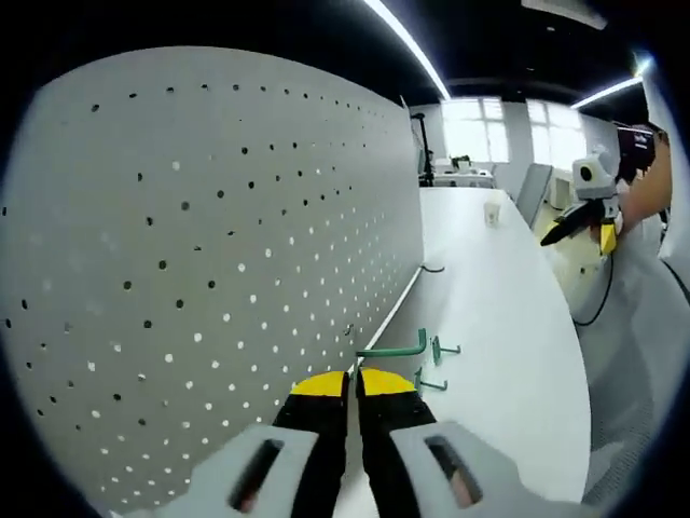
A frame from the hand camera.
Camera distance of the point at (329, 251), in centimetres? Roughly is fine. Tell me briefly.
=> From the lens, the point at (329, 251) is about 23 cm away.
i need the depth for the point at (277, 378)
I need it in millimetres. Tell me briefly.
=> Measured from the camera, the point at (277, 378) is 181 mm away.
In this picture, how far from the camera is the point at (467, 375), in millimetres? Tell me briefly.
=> From the lens, the point at (467, 375) is about 248 mm away.
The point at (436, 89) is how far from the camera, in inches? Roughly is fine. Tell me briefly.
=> The range from the camera to the point at (436, 89) is 146 in.
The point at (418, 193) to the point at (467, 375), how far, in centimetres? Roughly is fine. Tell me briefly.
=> distance from the point at (418, 193) to the point at (467, 375) is roughly 39 cm
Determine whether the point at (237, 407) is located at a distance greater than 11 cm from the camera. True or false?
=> true
